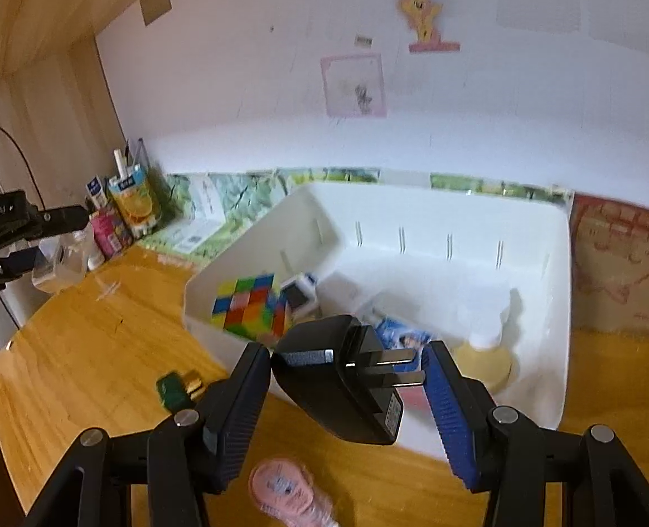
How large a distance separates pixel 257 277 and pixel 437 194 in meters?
0.20

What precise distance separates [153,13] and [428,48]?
0.44m

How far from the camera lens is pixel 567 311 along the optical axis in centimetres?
18.4

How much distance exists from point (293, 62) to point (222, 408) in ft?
1.25

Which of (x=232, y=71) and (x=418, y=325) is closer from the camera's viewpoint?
(x=418, y=325)

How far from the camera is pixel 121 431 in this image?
28.2 cm

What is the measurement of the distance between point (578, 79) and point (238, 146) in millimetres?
437

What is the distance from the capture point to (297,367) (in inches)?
4.42

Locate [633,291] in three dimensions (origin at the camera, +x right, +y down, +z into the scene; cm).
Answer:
(34.2, 3.3, 26.7)

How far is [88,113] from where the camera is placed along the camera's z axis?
53.4 cm

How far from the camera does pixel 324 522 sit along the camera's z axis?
18.3cm

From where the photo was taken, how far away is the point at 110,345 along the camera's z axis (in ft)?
1.29

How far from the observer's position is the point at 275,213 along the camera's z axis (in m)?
0.40

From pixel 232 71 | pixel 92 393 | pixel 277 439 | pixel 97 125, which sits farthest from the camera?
pixel 97 125

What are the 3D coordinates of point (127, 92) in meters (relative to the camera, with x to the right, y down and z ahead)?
(-0.393, -0.331, 0.534)

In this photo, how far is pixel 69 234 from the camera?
203 millimetres

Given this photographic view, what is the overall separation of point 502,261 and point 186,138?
1.680 ft

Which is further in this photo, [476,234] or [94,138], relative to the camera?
[94,138]

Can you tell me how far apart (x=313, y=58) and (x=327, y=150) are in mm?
115

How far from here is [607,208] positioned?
0.849ft

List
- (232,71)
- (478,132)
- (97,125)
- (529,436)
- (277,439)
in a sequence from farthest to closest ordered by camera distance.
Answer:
(97,125) > (232,71) > (478,132) > (277,439) > (529,436)

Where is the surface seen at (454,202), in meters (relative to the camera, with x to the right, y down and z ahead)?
(0.136, -0.064, 0.341)

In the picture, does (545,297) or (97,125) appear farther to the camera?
(97,125)
